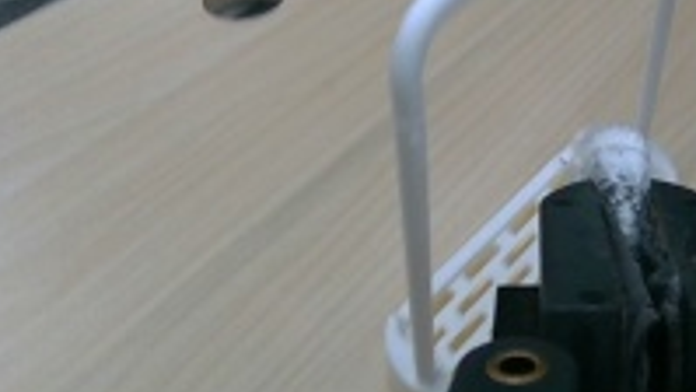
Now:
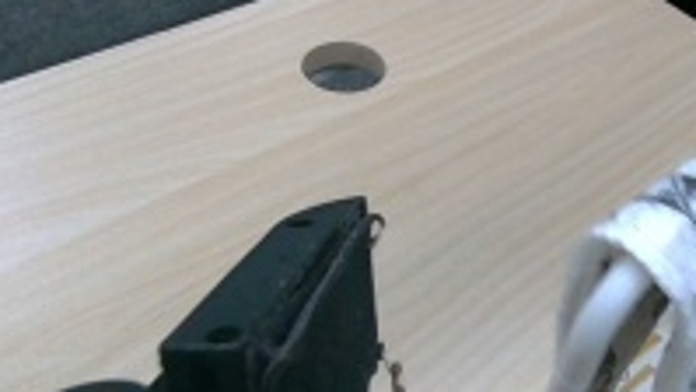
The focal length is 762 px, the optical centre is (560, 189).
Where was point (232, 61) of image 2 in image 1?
[134, 12]
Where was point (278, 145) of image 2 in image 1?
[192, 76]
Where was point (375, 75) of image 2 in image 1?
out of view
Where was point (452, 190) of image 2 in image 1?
[367, 84]
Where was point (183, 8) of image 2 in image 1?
hidden
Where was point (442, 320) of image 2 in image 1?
[375, 195]
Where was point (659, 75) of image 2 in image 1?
out of view
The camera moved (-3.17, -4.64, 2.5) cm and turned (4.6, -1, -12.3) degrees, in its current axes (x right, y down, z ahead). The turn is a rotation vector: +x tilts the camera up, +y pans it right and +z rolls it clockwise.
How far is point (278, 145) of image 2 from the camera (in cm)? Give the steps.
Match in image 1: (192, 76)
Lens distortion: small
Corrected for the turn = (192, 76) rotated by (-4.6, 1, 12.3) degrees = (238, 66)
Disparity in y = 66 - 145 = -79 px
Pixels from centre = 66 - 189 = -123 px
Depth = (focal length · move down - pixels from centre · move ahead) / disparity = (762 · (-4.64) - (-123) · 2.5) / (-79) = (-3535.68 - (-307.5)) / (-79) = -3228.18 / (-79) = 40.9 cm
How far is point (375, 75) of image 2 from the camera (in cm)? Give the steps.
Match in image 1: out of view, so can't triangulate
Depth by eye ≈ 47.0 cm
